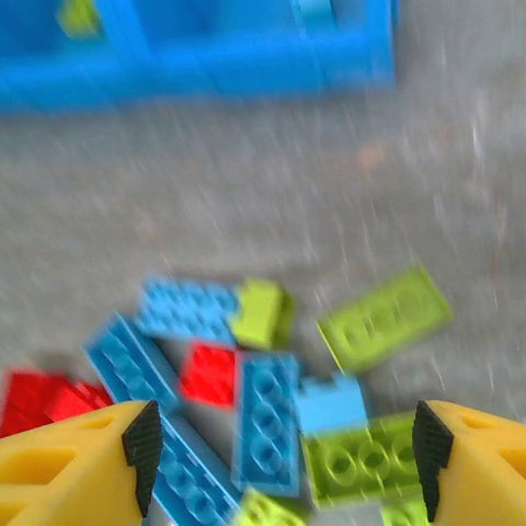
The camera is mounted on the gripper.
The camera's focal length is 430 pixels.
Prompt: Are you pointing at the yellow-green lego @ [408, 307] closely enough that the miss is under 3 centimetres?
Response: No.

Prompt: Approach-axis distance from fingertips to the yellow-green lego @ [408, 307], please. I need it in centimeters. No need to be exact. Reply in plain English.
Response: 12 centimetres or so.

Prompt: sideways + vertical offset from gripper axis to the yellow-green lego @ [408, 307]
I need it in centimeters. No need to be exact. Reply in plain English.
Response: To center the yellow-green lego @ [408, 307] on the tool axis, the gripper moves 6 centimetres right and 5 centimetres down.

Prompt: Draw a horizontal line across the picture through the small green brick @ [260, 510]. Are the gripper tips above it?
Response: Yes.

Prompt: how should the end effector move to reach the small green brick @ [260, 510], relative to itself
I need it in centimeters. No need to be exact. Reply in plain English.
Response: 1 centimetre left, 13 centimetres down and 7 centimetres forward to reach the small green brick @ [260, 510].

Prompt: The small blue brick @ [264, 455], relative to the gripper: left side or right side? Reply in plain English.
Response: Left, no doubt.

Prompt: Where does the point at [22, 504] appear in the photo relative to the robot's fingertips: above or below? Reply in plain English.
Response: In the photo, the point at [22, 504] is below the robot's fingertips.

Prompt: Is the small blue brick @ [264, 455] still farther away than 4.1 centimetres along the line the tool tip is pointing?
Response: Yes.

